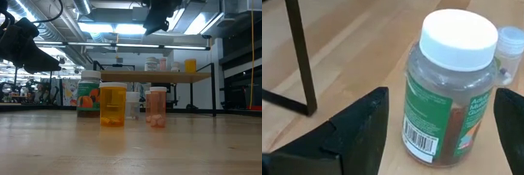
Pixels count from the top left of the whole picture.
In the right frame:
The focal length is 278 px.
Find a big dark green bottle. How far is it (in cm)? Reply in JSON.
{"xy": [450, 90], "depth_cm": 17.7}
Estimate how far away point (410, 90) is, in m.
0.194
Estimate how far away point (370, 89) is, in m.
0.283
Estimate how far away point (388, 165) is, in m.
0.220
